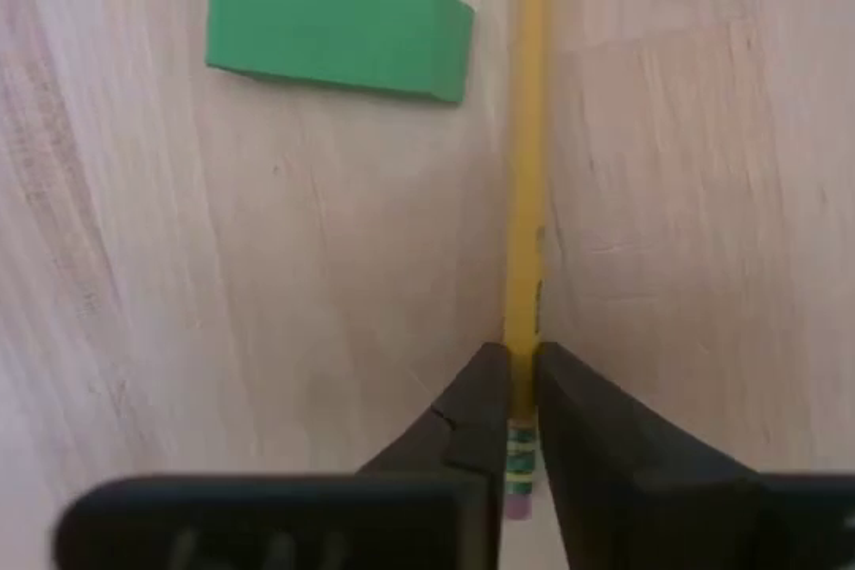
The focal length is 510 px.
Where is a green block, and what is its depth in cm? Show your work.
Pixel: (371, 45)
Edge pixels: (207, 25), (467, 52)
Size in pixels = √((467 - 207)² + (52 - 25)²) = 261 px
True size ≈ 4.4 cm
Depth = focal length · true size / size in pixels = 510 · 4.4 / 261 = 8.6 cm
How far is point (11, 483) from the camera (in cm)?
10.5
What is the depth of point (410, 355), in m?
0.100
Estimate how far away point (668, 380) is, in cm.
10.1
